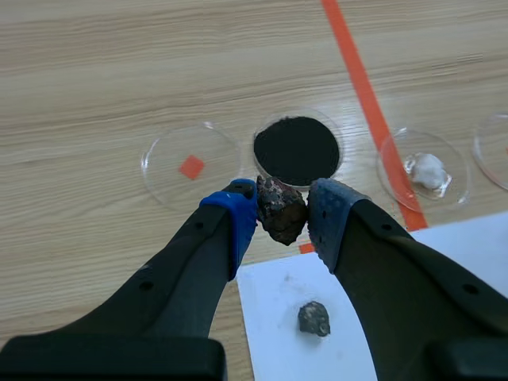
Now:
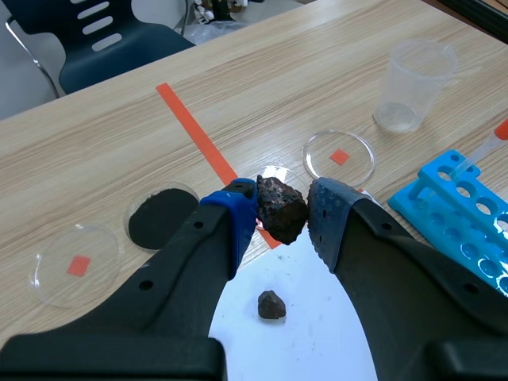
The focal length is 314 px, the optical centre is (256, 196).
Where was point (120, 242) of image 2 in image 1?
[241, 157]
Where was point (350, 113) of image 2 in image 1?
out of view
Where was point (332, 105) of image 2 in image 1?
out of view
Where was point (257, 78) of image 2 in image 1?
[442, 17]
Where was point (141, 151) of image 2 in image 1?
[285, 61]
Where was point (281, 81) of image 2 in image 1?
[471, 31]
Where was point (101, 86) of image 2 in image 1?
out of view
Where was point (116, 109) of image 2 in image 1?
[266, 0]
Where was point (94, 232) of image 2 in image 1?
[216, 136]
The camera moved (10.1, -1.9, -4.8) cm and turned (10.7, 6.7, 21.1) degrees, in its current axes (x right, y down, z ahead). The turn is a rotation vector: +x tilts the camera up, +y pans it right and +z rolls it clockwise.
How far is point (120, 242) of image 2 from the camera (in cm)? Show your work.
Same point in image 1: (241, 157)
Lens distortion: small
Corrected for the turn = (241, 157) rotated by (-10.7, -6.7, -21.1) degrees = (202, 229)
Shift in x = 202 - 120 = 82 px
Pixels from centre = 202 - 256 = -54 px
Depth = (focal length * move right - pixels from centre * move ahead) / shift = (314 * 10.1 - (-54) * (-4.8)) / 82 = (3171.4 - 259.2) / 82 = 2912.2 / 82 = 35.5 cm
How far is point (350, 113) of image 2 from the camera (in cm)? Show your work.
Same point in image 1: out of view, so can't triangulate
Estimated depth ~ 44.9 cm
